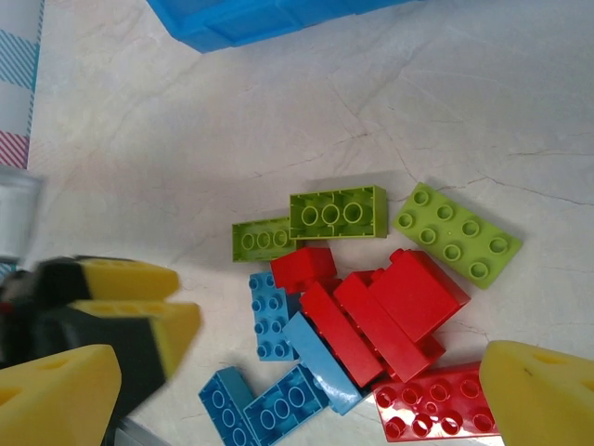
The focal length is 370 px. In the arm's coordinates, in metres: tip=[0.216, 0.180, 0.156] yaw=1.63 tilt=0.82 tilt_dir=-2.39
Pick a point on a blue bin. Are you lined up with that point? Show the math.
Blue bin: at (209, 25)
Spot straight below the gripper: (426, 317)
Gap right in the image ≈ -0.139 m
Gap up in the image ≈ 0.211 m
Image right, in the arm's axes = (cos(yaw), sin(yaw)) = (cos(1.63), sin(1.63)) = (-0.059, 0.998)
Image up, in the arm's axes = (-sin(yaw), cos(yaw)) = (-0.998, -0.059)
Move = gap right × image right + gap up × image up = -0.139 × (-0.059, 0.998) + 0.211 × (-0.998, -0.059) = (-0.202, -0.151) m
New position = tip + move = (0.216, 0.180) + (-0.202, -0.151) = (0.014, 0.029) m
Length of the move = √((-0.202)² + (-0.151)²) = 0.252 m
Lined up (within 0.02 m)? 0.252 ≥ 0.02, so no
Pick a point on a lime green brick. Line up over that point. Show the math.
Lime green brick: at (261, 241)
Spot straight below the gripper: (426, 317)
Gap right in the image ≈ -0.127 m
Gap up in the image ≈ 0.050 m
Image right, in the arm's axes = (cos(yaw), sin(yaw)) = (cos(1.63), sin(1.63)) = (-0.059, 0.998)
Image up, in the arm's axes = (-sin(yaw), cos(yaw)) = (-0.998, -0.059)
Move = gap right × image right + gap up × image up = -0.127 × (-0.059, 0.998) + 0.050 × (-0.998, -0.059) = (-0.042, -0.130) m
New position = tip + move = (0.216, 0.180) + (-0.042, -0.130) = (0.174, 0.050) m
Length of the move = √((-0.042)² + (-0.130)²) = 0.137 m
Lined up before the move (within 0.02 m)? 0.137 ≥ 0.02, so no
